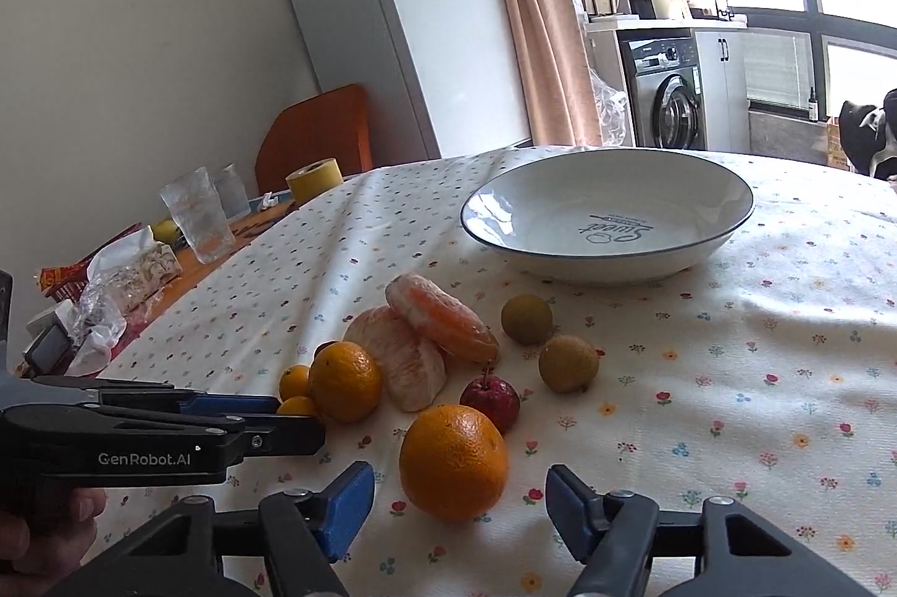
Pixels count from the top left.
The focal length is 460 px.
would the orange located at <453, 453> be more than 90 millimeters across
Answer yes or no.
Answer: no
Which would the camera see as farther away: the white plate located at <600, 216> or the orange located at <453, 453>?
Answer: The white plate sits farther back.
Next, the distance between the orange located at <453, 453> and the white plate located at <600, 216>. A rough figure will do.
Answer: The distance is about 255 millimeters.
